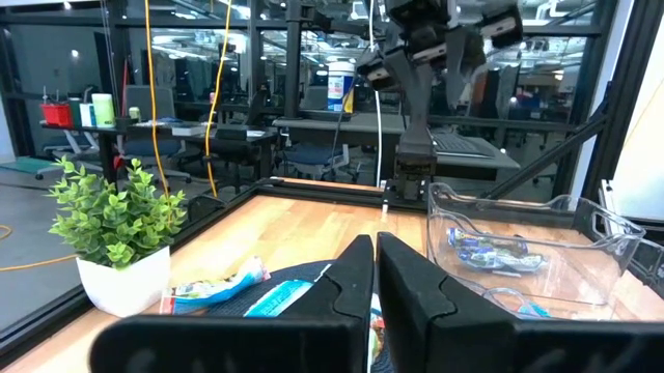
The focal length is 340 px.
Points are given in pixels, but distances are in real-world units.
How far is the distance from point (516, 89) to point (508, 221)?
3.05 meters

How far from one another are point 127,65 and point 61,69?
0.73 meters

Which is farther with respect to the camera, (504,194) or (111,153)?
(111,153)

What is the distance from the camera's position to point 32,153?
3.80 meters

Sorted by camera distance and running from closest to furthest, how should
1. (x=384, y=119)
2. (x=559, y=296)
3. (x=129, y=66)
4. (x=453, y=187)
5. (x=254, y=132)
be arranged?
(x=559, y=296)
(x=453, y=187)
(x=384, y=119)
(x=254, y=132)
(x=129, y=66)

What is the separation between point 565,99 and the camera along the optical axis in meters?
3.15

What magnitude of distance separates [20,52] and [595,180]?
16.451 feet

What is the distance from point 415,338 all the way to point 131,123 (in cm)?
239.4

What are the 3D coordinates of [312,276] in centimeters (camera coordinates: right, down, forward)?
(-3.1, 11.9, 46.2)

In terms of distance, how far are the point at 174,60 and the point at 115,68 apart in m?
0.58

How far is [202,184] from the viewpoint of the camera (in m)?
3.38

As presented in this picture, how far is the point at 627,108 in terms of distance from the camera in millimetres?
595

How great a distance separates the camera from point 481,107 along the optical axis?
130.87 inches

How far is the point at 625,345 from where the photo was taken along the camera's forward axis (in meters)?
0.03

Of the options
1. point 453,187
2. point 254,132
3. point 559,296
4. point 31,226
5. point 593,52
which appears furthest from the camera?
point 593,52

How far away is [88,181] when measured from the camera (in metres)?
0.33

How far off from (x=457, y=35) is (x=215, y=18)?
3604mm

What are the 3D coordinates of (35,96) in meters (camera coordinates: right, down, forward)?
(-3.261, -1.015, 3.619)

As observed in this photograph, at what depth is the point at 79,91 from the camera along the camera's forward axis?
3530 mm

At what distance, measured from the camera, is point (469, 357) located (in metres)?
0.04

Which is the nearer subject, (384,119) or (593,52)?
(384,119)

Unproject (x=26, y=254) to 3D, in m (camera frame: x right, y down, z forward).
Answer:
(-1.950, 0.408, 2.099)

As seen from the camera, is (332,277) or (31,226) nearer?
(332,277)
